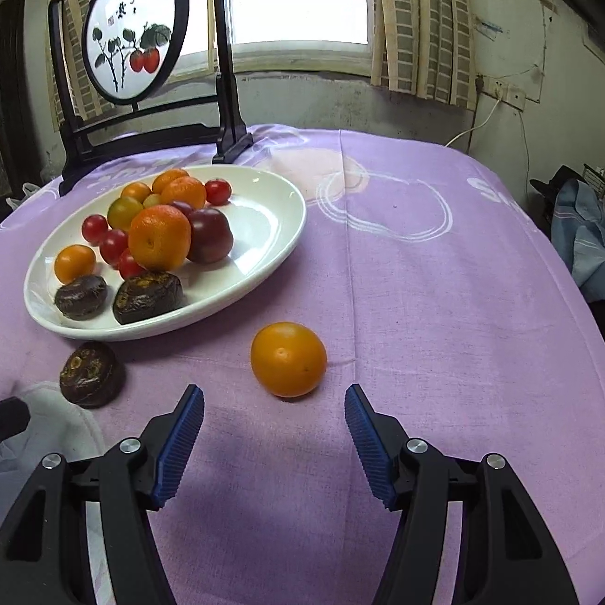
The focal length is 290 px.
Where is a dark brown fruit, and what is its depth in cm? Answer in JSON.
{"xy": [148, 295], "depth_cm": 14.9}
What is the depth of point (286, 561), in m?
0.092
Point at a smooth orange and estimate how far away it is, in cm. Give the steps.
Pixel: (287, 353)
Edges: (250, 360), (326, 360)
Apparent size = 326 - 250 = 76 px
True size ≈ 3.7 cm
Depth = focal length × true size / apparent size = 290 × 3.7 / 76 = 14.1 cm
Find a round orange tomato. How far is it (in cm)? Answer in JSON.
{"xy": [76, 261], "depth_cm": 18.7}
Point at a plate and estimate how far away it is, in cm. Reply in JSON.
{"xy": [267, 211], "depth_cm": 25.1}
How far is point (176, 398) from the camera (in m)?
0.149
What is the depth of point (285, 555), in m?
0.094
